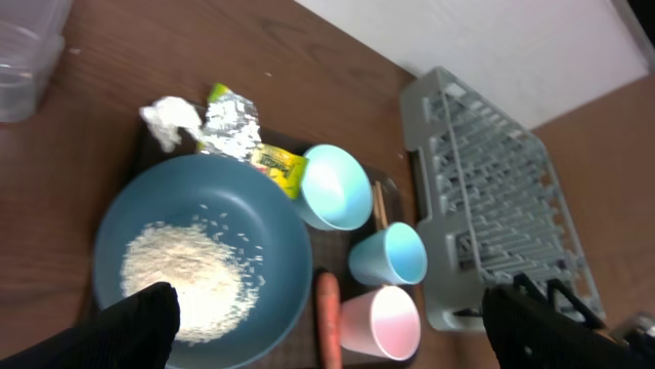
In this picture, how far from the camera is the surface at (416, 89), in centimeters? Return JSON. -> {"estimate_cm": 68.0}
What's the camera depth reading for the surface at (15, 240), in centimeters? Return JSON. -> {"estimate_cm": 26.5}
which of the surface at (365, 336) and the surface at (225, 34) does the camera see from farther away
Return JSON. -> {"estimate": "surface at (225, 34)"}
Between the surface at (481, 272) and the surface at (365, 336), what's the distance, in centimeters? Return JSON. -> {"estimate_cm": 22.6}
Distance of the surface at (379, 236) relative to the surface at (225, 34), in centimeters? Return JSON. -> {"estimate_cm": 36.2}
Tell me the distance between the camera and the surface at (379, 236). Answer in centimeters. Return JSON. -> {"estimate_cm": 41.8}
